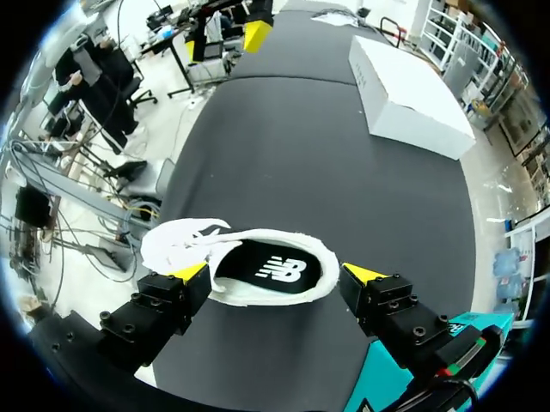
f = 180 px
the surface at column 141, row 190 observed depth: 84 centimetres
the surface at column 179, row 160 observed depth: 34 centimetres
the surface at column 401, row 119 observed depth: 26 centimetres
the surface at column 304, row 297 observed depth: 16 centimetres
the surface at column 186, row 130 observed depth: 138 centimetres
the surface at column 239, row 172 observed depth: 31 centimetres
